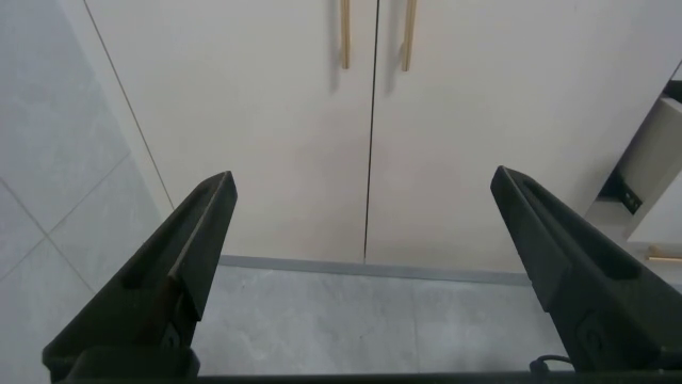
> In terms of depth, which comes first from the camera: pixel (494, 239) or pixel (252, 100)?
pixel (252, 100)
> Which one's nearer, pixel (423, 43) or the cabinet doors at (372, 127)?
pixel (423, 43)
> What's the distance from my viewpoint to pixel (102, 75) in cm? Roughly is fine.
53
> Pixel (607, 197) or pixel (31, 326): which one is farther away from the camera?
pixel (607, 197)
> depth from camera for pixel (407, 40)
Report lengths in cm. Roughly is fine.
44
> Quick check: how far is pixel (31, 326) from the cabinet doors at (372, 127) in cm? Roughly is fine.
56
